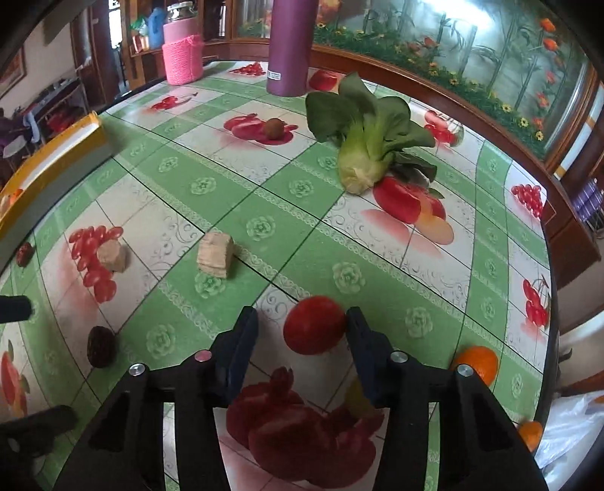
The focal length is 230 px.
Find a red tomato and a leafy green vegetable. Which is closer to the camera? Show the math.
Red tomato: pixel (315, 324), depth ≈ 10.6 cm
Leafy green vegetable: pixel (370, 128), depth ≈ 17.0 cm
Depths: 10.6 < 17.0
Closer: red tomato
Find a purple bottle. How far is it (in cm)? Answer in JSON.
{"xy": [282, 77], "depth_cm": 26.8}
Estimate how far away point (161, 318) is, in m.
0.118
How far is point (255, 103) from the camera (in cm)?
27.3
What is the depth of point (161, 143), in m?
0.208
